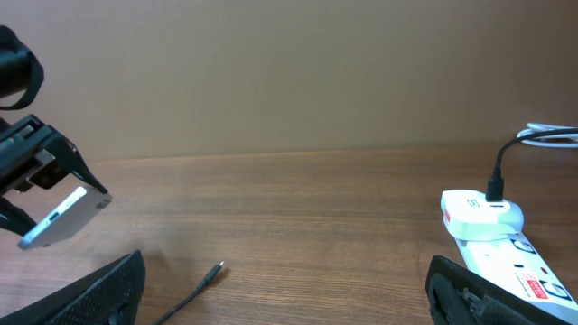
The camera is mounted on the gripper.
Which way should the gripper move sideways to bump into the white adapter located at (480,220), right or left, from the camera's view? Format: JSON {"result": "right"}
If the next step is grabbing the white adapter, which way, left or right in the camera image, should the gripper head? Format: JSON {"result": "right"}
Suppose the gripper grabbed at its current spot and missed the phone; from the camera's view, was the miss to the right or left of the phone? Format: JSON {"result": "right"}
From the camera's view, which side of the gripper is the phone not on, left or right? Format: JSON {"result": "right"}
